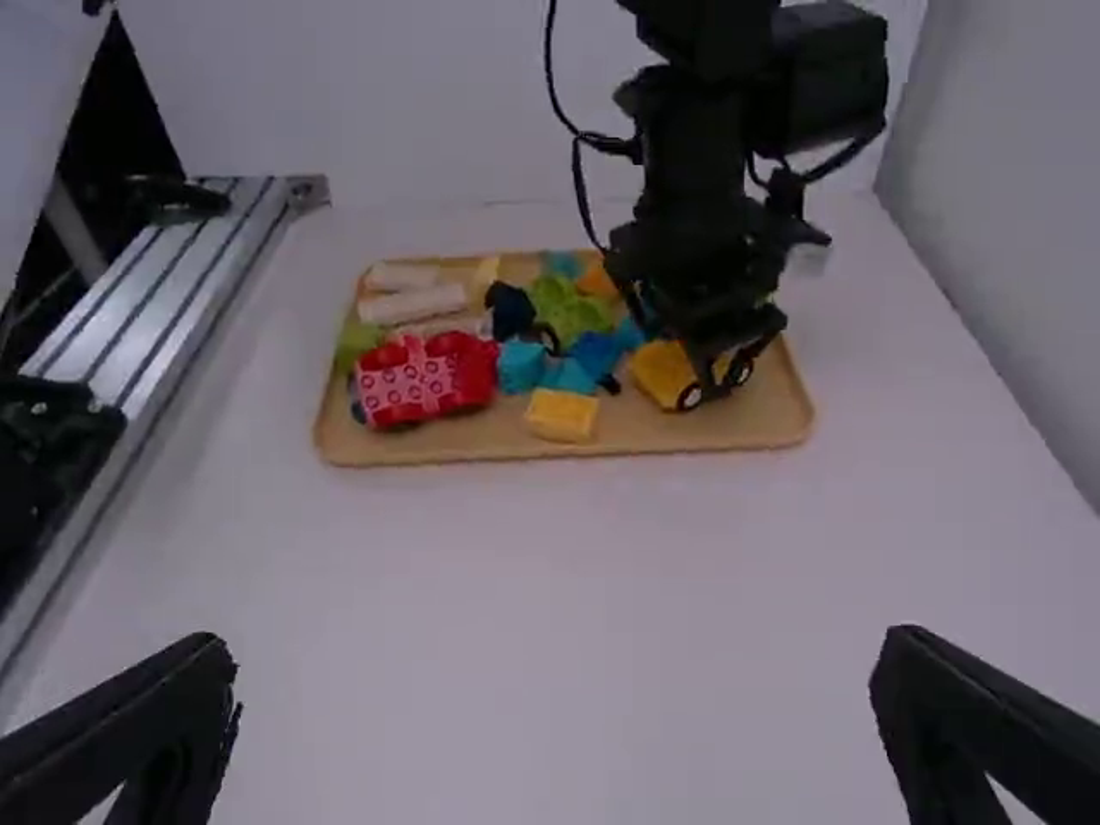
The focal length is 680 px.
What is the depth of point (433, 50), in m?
0.672
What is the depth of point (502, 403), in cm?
53.4
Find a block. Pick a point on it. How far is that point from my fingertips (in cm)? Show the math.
Where the fingertips would meet: pixel (556, 667), depth ≈ 9.5 cm
Block: pixel (559, 416), depth ≈ 49.1 cm
Forward = object depth - fingertip depth = 49.1 - 9.5 = 39.6 cm
Right of the fingertips ≈ 0.5 cm
Down from the fingertips ≈ -3.8 cm
Distance = sqrt(forward^2 + right^2 + down^2) = sqrt(39.6^2 + 0.5^2 + (-3.8)^2) = 39.8 cm
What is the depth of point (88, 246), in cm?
108.2
